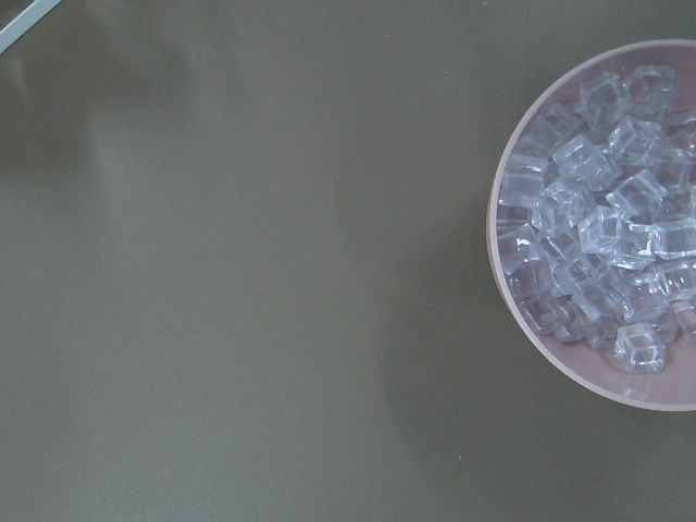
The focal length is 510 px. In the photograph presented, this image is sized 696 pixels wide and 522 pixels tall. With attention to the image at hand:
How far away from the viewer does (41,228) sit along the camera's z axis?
365 mm

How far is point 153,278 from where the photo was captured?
36.4cm

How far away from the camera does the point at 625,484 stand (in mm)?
362

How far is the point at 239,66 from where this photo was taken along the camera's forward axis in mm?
365

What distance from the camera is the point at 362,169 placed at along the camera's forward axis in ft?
1.196

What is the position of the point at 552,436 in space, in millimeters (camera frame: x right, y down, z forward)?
(147, 124, 363)

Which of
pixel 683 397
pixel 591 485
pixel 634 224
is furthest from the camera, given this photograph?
pixel 591 485

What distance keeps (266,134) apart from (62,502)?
0.998 ft

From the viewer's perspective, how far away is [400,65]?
365mm

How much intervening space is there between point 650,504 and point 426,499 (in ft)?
0.529

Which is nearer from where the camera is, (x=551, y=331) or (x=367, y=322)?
(x=551, y=331)

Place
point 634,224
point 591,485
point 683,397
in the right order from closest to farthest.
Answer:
point 683,397, point 634,224, point 591,485

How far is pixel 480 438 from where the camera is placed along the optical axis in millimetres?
363

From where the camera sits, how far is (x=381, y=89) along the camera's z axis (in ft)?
1.197

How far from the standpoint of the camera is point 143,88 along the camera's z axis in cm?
36.6

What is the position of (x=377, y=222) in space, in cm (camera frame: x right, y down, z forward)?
(2.1, -3.0, 36.4)

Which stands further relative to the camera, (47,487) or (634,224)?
(47,487)

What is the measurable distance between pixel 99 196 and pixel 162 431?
175 mm

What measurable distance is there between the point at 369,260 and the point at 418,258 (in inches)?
1.39

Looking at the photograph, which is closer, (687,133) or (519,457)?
(687,133)

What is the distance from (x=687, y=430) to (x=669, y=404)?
0.127 meters

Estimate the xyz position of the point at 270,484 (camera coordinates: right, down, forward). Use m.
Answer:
(-0.056, 0.158, 0.363)

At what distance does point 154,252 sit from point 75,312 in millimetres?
72
